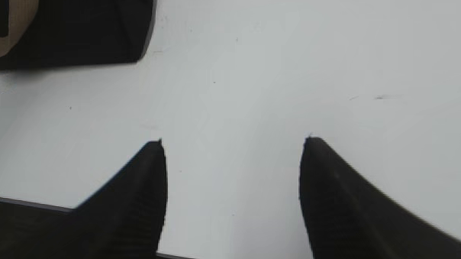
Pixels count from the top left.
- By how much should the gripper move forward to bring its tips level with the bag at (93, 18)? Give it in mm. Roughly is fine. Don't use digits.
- two hundred seventy-four millimetres
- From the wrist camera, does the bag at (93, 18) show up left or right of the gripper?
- left
